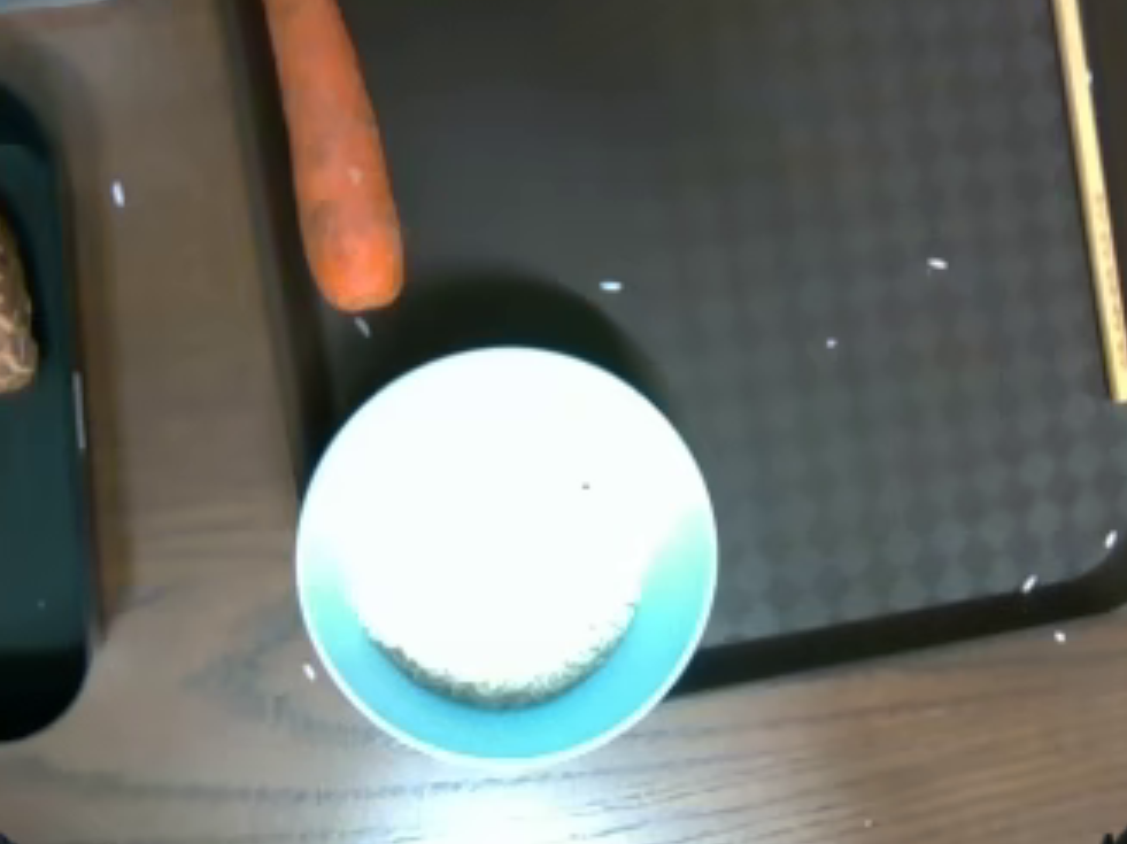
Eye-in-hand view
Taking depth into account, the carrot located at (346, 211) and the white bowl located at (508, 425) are 7.9 cm apart.
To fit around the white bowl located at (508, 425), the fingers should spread 12.0 cm.
